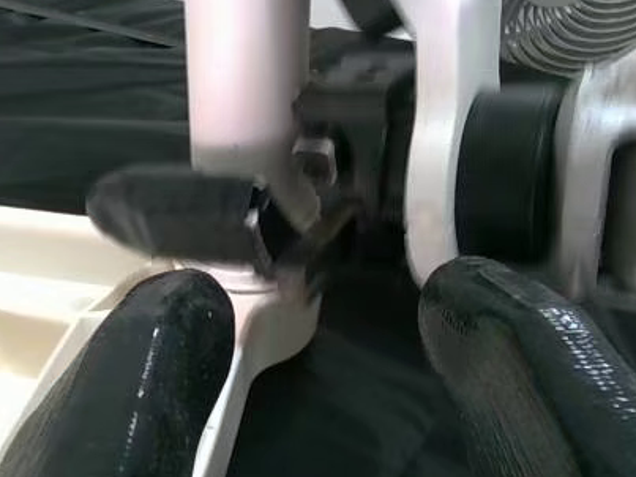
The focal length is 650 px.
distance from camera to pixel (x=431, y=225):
14.2 centimetres
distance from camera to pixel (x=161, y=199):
15.2 centimetres
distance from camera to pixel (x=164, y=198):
15.1 centimetres
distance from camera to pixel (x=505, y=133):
13.9 centimetres
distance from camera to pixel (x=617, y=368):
6.8 centimetres
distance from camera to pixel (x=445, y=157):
13.9 centimetres
